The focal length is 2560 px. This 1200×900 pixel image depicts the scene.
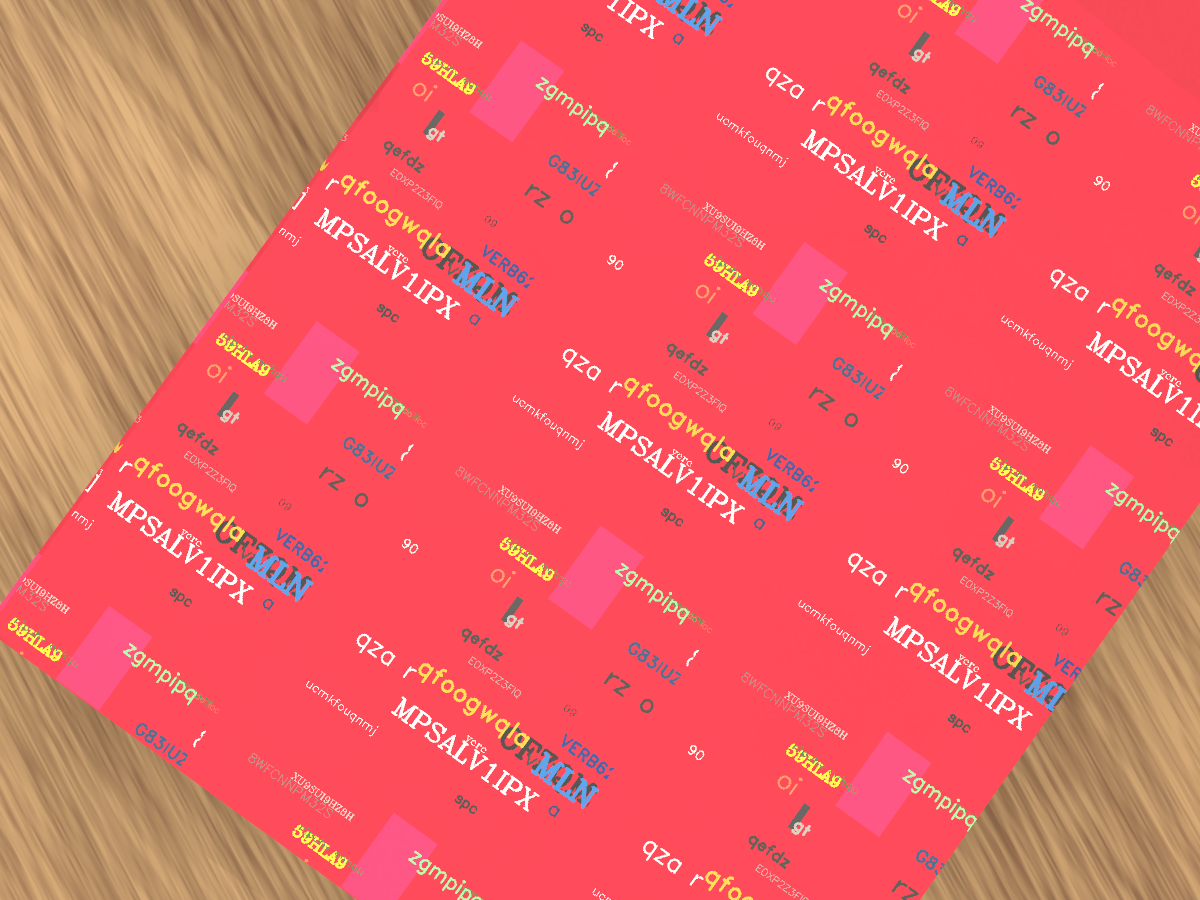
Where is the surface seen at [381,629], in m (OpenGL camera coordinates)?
(-0.039, -0.032, -0.459)

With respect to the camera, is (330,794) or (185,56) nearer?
(330,794)

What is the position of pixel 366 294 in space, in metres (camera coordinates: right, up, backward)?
(-0.042, 0.028, -0.463)

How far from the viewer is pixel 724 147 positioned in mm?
465

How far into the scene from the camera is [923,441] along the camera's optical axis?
0.46m

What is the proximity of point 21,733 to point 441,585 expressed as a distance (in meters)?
0.09

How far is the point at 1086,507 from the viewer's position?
46.1cm

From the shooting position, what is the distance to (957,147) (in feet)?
1.52

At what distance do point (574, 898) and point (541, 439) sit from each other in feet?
0.27

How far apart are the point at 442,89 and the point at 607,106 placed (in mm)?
30

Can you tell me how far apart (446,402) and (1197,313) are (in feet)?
0.45

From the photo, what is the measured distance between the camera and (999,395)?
0.46 metres

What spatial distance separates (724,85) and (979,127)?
47 millimetres

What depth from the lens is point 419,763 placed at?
18.03 inches

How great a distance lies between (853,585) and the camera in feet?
1.51

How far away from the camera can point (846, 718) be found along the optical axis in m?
0.46

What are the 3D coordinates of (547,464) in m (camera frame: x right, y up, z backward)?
(-0.009, -0.003, -0.461)

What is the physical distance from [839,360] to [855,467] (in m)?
0.02

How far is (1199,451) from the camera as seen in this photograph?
46.1cm
